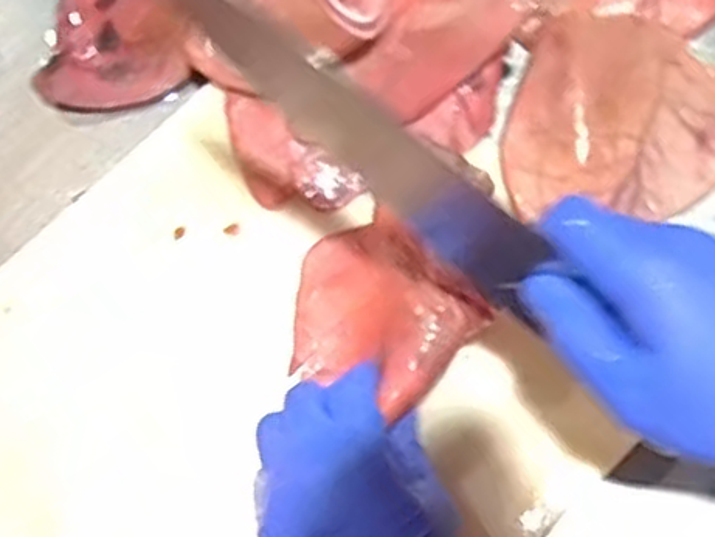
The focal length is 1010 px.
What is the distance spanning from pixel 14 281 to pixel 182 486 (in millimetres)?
144

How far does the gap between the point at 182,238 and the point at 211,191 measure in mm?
30

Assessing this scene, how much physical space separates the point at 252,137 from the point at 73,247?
0.374ft

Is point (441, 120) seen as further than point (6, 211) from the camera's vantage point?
No

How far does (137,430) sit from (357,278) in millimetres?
138

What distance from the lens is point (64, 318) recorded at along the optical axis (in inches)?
21.20

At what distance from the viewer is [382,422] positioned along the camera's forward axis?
0.446 meters

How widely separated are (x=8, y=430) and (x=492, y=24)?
1.059 ft

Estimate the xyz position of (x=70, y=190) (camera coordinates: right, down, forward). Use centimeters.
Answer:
(-16.7, -4.6, 59.0)

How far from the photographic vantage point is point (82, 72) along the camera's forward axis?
593mm

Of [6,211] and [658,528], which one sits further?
[6,211]

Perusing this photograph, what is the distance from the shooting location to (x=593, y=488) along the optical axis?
0.497 m

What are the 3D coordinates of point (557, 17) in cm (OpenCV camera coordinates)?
(11.3, -14.1, 56.6)

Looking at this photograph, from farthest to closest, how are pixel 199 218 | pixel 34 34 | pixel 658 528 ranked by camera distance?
pixel 34 34, pixel 199 218, pixel 658 528

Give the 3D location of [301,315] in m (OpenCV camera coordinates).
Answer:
(-0.029, 0.025, 0.526)

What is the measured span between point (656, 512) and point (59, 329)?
32.2 cm

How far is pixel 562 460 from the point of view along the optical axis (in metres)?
0.499

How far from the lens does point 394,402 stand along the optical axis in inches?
18.26

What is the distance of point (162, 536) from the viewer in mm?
509

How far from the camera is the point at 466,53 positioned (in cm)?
51.6

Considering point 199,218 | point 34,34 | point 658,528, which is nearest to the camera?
point 658,528

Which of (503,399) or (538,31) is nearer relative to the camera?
(503,399)

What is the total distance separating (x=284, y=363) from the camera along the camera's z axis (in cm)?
52.4
